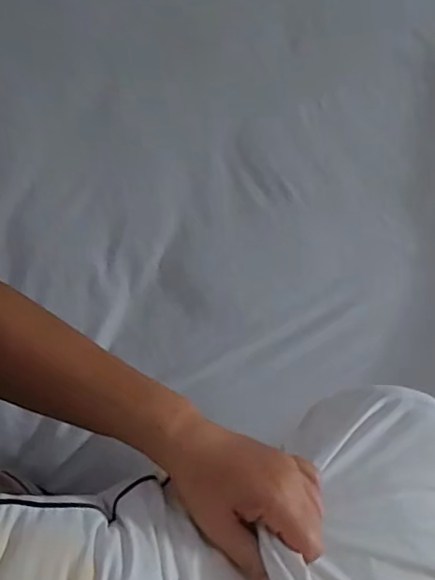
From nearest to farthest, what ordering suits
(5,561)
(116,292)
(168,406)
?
(5,561) → (168,406) → (116,292)

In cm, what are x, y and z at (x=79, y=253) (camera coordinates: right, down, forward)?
(-17.1, -4.4, 71.9)

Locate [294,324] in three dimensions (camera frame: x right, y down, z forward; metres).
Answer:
(0.092, 0.042, 0.685)

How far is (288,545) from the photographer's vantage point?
346mm

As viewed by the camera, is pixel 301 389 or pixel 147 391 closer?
pixel 147 391

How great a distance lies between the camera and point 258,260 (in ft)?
2.358

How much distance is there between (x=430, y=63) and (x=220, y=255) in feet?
1.495

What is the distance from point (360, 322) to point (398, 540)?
32.8 cm

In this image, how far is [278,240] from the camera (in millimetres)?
726

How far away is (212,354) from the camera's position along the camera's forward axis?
2.210 ft

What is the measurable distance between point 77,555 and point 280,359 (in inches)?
15.48

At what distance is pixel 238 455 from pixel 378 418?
14.1 cm

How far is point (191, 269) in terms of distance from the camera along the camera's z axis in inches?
28.17

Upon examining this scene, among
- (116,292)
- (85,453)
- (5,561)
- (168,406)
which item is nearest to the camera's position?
(5,561)

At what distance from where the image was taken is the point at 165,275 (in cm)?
71.1

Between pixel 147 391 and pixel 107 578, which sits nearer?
pixel 107 578

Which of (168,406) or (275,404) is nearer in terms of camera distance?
(168,406)

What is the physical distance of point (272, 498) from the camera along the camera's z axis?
35.0 centimetres

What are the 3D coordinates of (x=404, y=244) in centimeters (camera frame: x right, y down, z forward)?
(23.1, -5.6, 71.2)

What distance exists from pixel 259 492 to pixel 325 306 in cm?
37.3

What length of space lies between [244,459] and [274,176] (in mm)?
460

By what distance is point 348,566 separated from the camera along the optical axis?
387 mm

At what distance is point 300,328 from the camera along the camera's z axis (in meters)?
0.684
